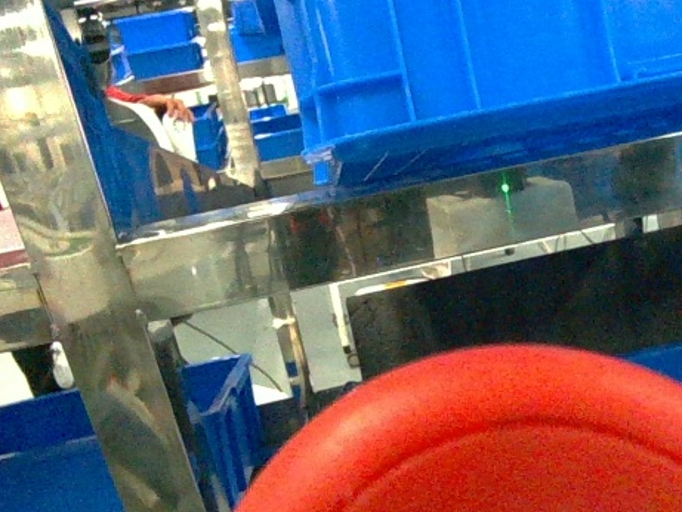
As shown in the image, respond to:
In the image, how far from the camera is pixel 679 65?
27.5 centimetres

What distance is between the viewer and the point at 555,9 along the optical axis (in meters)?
0.28

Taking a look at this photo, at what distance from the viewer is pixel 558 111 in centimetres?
26.9

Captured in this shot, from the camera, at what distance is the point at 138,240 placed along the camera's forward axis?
29.3 centimetres

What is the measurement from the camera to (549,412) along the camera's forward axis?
91 mm

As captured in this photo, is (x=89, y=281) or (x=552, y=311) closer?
(x=89, y=281)

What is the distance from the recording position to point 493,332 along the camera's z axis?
0.60m

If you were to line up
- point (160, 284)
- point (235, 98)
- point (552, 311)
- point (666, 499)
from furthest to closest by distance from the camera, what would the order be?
point (235, 98) > point (552, 311) > point (160, 284) > point (666, 499)

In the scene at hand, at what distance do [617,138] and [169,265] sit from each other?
22.3 cm

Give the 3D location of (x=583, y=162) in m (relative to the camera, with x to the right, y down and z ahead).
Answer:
(0.109, -0.042, 0.260)

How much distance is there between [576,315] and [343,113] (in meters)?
0.42

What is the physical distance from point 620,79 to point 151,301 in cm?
23.6

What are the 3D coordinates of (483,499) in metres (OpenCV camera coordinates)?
(0.022, 0.037, 0.089)

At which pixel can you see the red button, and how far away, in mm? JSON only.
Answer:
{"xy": [549, 493], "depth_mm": 73}

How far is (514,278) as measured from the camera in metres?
0.59

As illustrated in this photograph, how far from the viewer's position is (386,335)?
0.60 metres

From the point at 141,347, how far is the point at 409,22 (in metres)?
0.19

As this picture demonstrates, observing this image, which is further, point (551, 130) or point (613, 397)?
point (551, 130)
